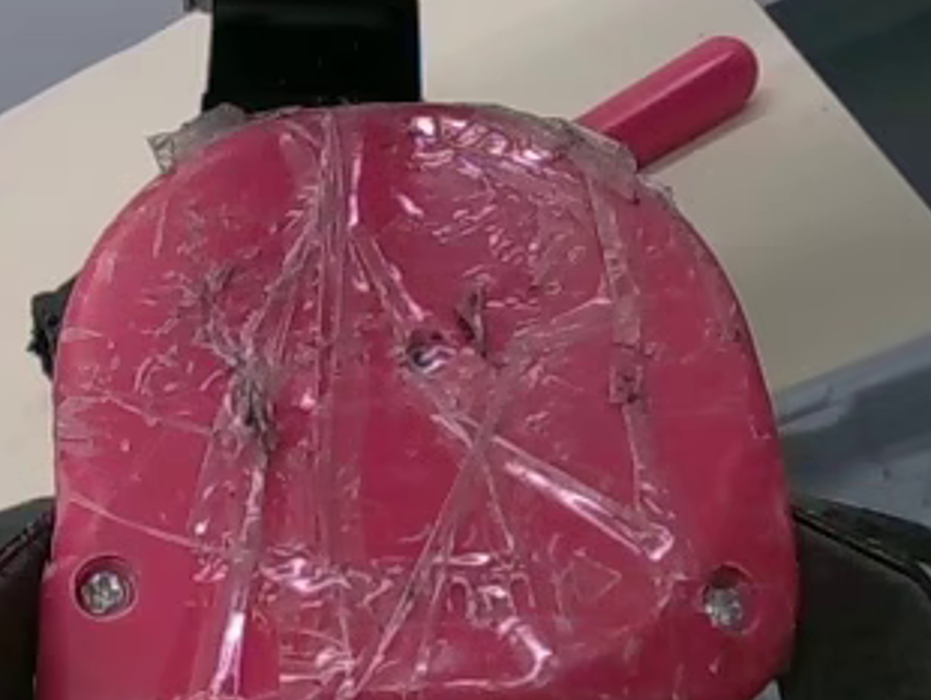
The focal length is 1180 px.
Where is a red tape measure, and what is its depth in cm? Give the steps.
Location: (403, 473)
Opposite edges: (55, 463), (771, 406)
Size in the image = √((771 - 55)² + (463 - 406)²) = 718 px
Real size ≈ 5.5 cm
Distance from the camera = focal length · real size / size in the image = 1180 · 5.5 / 718 = 9.0 cm
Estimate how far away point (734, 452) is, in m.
0.088
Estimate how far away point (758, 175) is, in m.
0.333
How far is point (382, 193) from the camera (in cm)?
10.0
